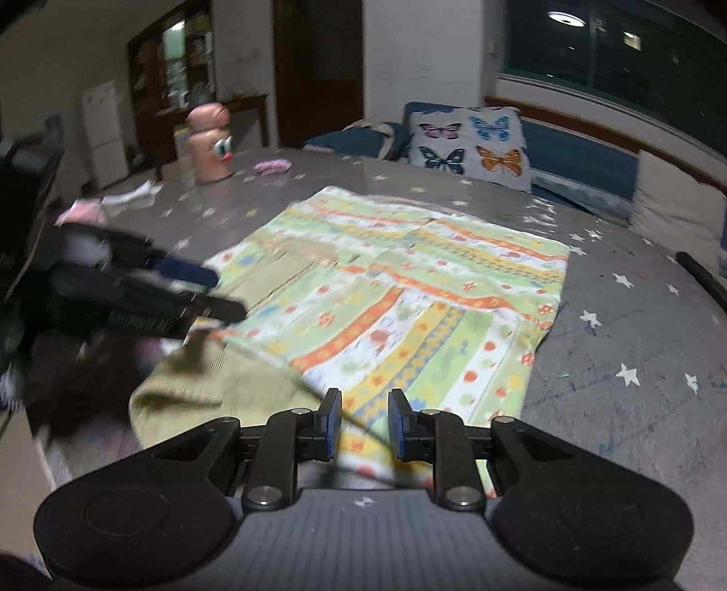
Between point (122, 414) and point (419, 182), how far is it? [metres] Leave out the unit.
0.513
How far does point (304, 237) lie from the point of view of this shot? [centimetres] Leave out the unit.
35.9
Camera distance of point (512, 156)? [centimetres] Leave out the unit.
139.0
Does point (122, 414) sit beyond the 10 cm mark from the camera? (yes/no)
Yes
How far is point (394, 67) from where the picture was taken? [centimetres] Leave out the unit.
173.3
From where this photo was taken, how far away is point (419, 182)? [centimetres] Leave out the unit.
52.1
